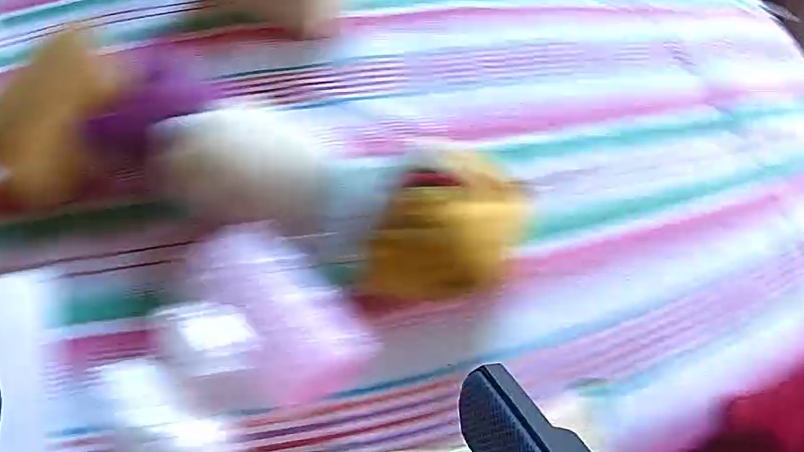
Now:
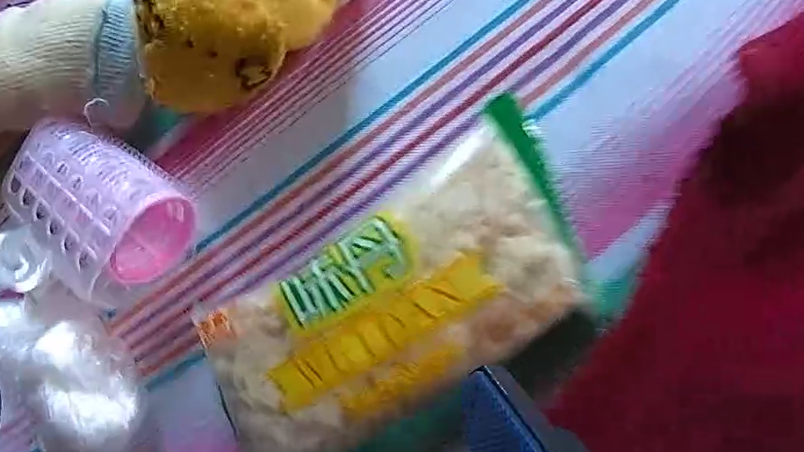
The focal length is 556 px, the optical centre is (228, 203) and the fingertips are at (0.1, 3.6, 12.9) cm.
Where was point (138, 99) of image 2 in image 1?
[342, 253]
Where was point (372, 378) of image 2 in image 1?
out of view
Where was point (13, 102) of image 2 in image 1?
[222, 197]
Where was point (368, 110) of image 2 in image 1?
[502, 347]
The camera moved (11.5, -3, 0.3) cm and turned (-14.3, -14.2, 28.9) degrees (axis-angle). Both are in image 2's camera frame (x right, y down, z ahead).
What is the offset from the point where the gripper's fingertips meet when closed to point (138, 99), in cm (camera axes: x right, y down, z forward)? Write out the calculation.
In image 1: (342, 253)
Lens distortion: small
With the camera's turn undone = (342, 253) rotated by (14.3, 14.2, -28.9) degrees = (470, 11)
Parallax in x = 470 − 138 = 332 px
Pixels from centre = 470 − 228 = 242 px
Depth = (focal length × move right − pixels from centre × move ahead) / parallax = (556 × 11.5 − 242 × 0.3) / 332 = (6394 − 72.6) / 332 = 6321.4 / 332 = 19.0 cm
Right of the camera = (x − centre x) × depth / focal length = (138 − 228) × 19.0 / 556 = -3.1 cm
Down from the camera = (y − centre y) × depth / focal length = (99 − 203) × 19.0 / 556 = -3.6 cm
From the fingertips = (right, down, depth) − fingertips = (-3.1, -3.6, 19.0) − (0.1, 3.6, 12.9) = (-3.2, -7.2, 6.1) cm
Between the fingers? no
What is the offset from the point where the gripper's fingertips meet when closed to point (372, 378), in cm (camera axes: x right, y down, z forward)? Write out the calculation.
In image 1: out of view, so can't triangulate
Depth by eye ≈ 12.3 cm
Right of the camera ≈ 3.4 cm
Down from the camera ≈ 4.1 cm
From the fingertips = (right, down, depth) − fingertips = (3.4, 4.1, 12.3) − (0.1, 3.6, 12.9) = (3.3, 0.5, -0.6) cm
Between the fingers? maybe
